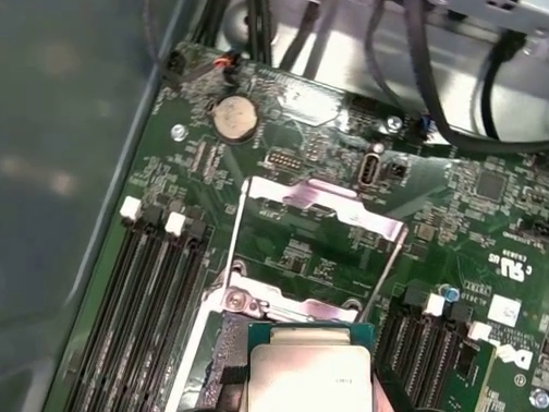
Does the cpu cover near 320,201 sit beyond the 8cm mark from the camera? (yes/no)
Yes

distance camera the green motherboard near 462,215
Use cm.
19.8

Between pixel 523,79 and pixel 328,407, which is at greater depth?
pixel 523,79

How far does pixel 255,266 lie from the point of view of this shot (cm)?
19.9

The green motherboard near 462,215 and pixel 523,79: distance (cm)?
8.1

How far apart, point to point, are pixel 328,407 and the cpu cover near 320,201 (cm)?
8.8

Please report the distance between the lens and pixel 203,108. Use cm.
20.6

